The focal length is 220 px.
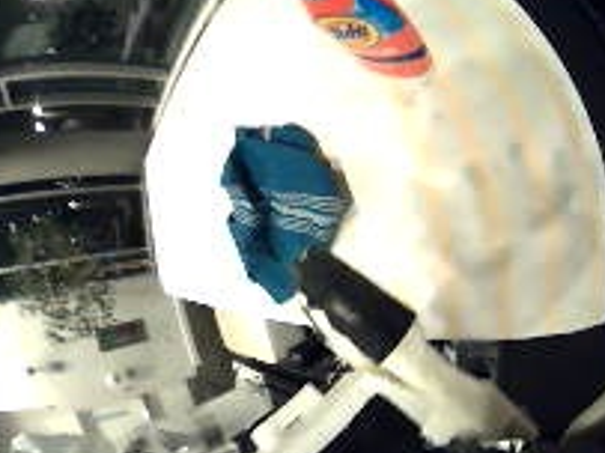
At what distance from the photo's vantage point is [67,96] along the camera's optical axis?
128.2cm

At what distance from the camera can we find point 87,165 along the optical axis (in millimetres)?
1747

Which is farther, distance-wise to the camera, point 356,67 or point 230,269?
point 230,269

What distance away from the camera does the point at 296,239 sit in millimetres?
378

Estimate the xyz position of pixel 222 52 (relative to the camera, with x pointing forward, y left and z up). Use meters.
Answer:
(0.550, 0.214, 0.529)

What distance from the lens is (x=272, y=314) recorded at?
489 millimetres

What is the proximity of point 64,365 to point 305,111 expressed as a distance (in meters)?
3.83

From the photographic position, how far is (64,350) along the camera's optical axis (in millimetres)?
1649

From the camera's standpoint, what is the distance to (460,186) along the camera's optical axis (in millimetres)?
242

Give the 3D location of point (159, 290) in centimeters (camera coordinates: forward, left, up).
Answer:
(289.1, 210.0, -97.3)

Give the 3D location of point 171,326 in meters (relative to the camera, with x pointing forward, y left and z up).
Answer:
(2.837, 1.893, -1.509)

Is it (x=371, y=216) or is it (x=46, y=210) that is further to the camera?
(x=46, y=210)

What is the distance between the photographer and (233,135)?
1.760ft

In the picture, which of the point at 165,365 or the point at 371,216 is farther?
the point at 165,365

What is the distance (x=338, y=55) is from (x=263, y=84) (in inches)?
7.58

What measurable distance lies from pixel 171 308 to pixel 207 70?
3.33 metres

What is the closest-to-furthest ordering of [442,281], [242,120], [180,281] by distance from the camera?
[442,281] → [242,120] → [180,281]

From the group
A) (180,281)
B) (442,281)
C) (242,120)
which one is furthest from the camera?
(180,281)

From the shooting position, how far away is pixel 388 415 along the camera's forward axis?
0.855 ft

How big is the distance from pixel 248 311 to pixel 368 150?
0.47m

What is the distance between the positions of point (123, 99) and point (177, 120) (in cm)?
188.6

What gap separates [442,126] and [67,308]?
277.0 centimetres

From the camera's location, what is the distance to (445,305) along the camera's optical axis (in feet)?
0.85
